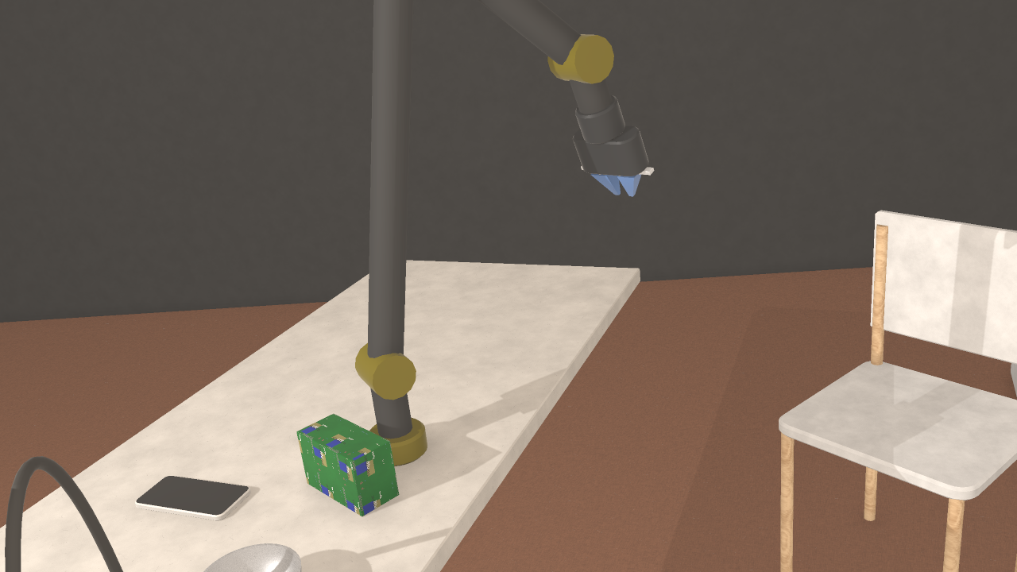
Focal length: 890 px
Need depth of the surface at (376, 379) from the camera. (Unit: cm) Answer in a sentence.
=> The surface at (376, 379) has a depth from the camera of 114.0 centimetres.
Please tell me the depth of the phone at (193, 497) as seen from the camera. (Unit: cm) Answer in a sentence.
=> Looking through the camera, the phone at (193, 497) is about 115.4 centimetres away.
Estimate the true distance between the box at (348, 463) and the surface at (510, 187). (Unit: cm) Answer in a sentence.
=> The actual distance between the box at (348, 463) and the surface at (510, 187) is close to 310.8 centimetres.
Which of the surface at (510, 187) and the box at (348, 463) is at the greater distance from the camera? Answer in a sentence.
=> Given the surface at (510, 187) and the box at (348, 463), the farther one from the lens is the surface at (510, 187).
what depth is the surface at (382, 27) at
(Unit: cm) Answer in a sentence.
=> The surface at (382, 27) has a depth from the camera of 104.5 centimetres.
